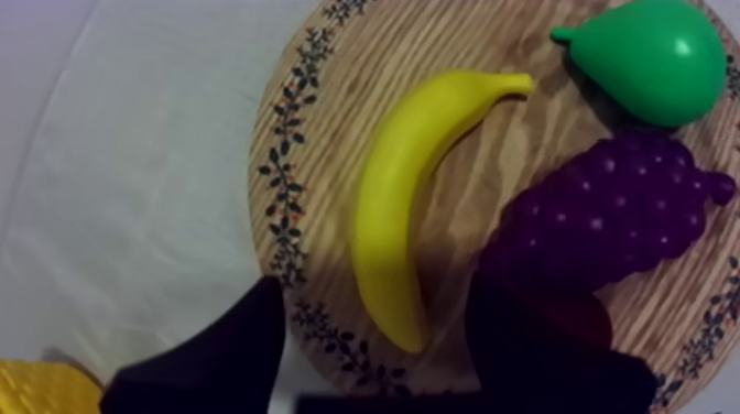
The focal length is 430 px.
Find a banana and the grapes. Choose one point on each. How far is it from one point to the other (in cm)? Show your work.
Banana: pixel (403, 209), depth ≈ 20.9 cm
Grapes: pixel (606, 220), depth ≈ 16.6 cm
Difference in the image plane ≈ 8.7 cm
Depth difference = 20.9 − 16.6 = 4.3 cm
Total distance = √(difference in the image plane² + depth difference²) = √(8.7² + 4.3²) = 9.7 cm
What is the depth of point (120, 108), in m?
0.301
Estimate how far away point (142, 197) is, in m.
0.287
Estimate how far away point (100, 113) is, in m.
0.307
